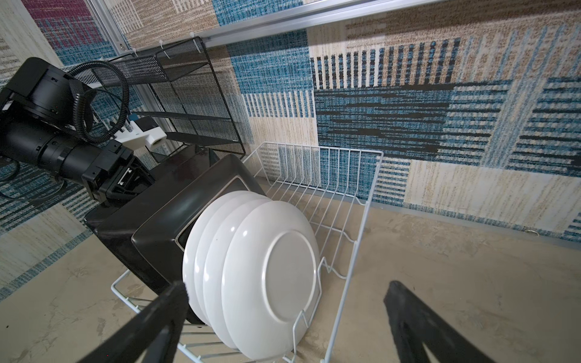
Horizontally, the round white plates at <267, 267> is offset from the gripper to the left.
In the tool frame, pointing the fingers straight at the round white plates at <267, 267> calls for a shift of 2.3 centimeters left and 12.0 centimeters down.
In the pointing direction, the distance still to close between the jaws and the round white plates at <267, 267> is 12.1 centimeters.
